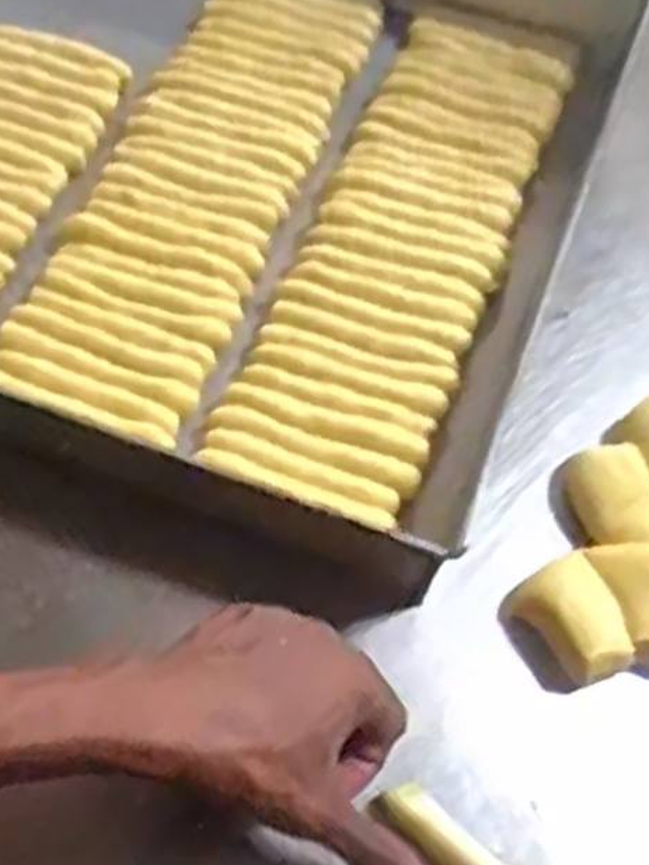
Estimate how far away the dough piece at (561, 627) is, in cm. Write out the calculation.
Edges: (534, 573), (609, 678)
Actual span: about 5.9 cm
Span in the image = sqrt((609 - 534)^2 + (678 - 573)^2) = 129 px
Focal length: about 1070 px
Depth = focal length * actual span / span in the image = 1070 * 5.9 / 129 = 48.9 cm
